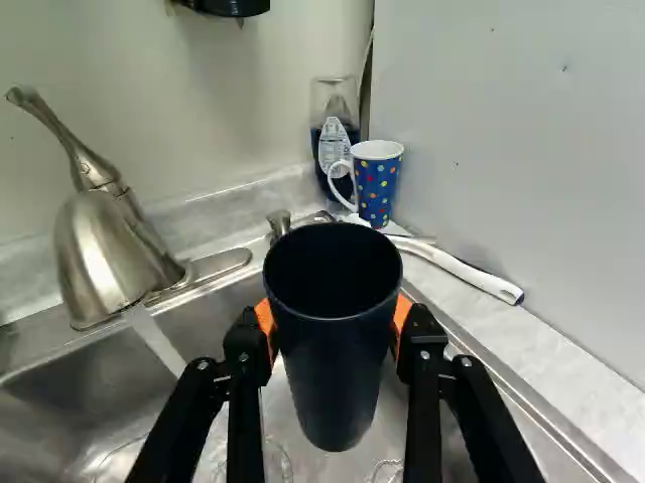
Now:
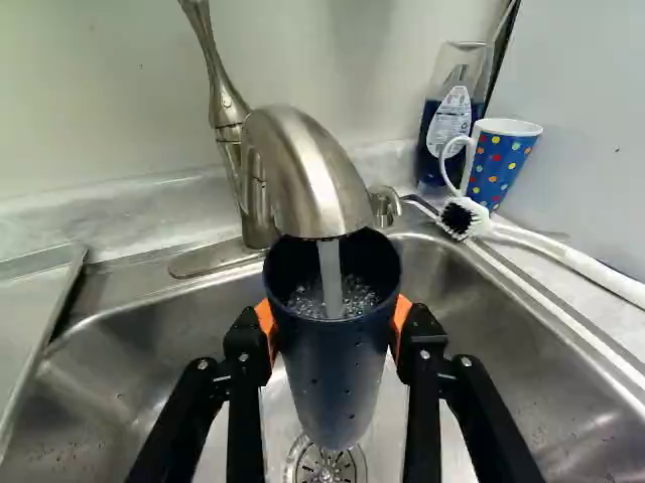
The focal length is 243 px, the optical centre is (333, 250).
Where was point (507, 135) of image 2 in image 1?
[371, 159]
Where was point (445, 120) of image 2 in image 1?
[328, 146]
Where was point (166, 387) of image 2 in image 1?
[93, 434]
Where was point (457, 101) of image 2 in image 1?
[333, 129]
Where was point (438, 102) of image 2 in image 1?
[319, 130]
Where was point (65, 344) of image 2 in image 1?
out of view
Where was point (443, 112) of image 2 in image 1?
[325, 139]
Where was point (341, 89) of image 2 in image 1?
[226, 127]
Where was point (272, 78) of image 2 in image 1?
[150, 128]
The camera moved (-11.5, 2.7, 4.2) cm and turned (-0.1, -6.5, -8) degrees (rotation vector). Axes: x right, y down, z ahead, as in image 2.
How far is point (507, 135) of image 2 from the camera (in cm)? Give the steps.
Match in image 1: (371, 159)
Lens distortion: small
With the camera's turn undone = (371, 159) rotated by (0.1, 6.5, 8) degrees = (413, 164)
Disparity in x = 413 − 507 = -94 px
Pixels from centre = 413 − 333 = 80 px
Depth = (focal length × move right − pixels from centre × move ahead) ÷ disparity = (243 × (-11.5) − 80 × 4.2) ÷ (-94) = (-2794.5 − 336) ÷ (-94) = -3130.5 ÷ (-94) = 33.3 cm
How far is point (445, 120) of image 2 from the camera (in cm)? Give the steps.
Match in image 1: (328, 146)
Lens distortion: small
With the camera's turn undone = (328, 146) rotated by (0.1, 6.5, 8) degrees = (370, 147)
Disparity in x = 370 − 445 = -75 px
Pixels from centre = 370 − 333 = 37 px
Depth = (focal length × move right − pixels from centre × move ahead) ÷ disparity = (243 × (-11.5) − 37 × 4.2) ÷ (-75) = (-2794.5 − 155.4) ÷ (-75) = -2949.9 ÷ (-75) = 39.3 cm
